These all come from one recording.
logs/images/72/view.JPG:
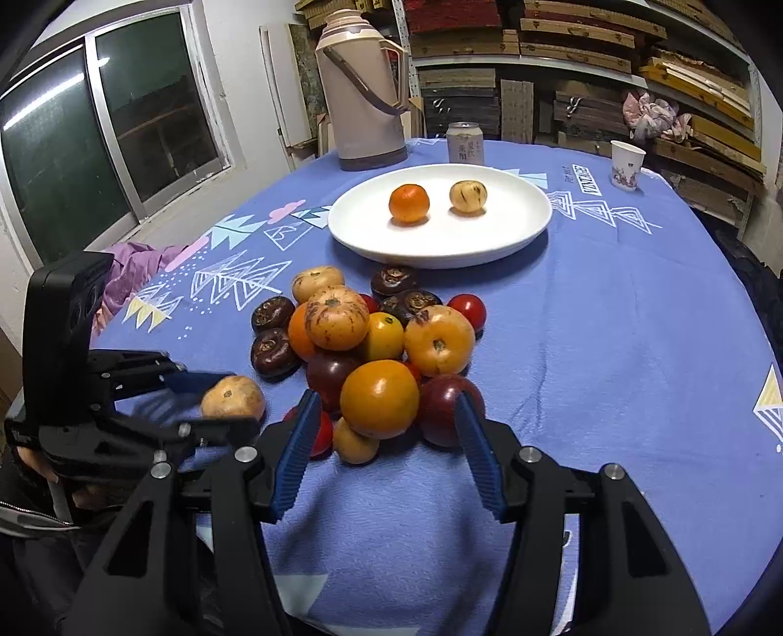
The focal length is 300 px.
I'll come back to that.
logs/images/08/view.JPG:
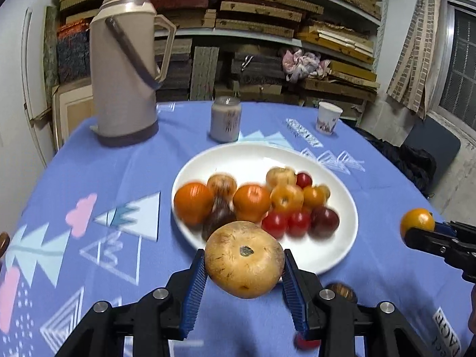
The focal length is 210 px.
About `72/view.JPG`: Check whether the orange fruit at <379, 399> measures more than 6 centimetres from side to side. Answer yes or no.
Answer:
no
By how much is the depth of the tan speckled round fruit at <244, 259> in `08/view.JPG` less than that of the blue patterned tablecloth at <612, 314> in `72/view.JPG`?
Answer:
10.1 centimetres
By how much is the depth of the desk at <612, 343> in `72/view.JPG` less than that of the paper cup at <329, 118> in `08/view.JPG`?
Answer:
34.2 centimetres
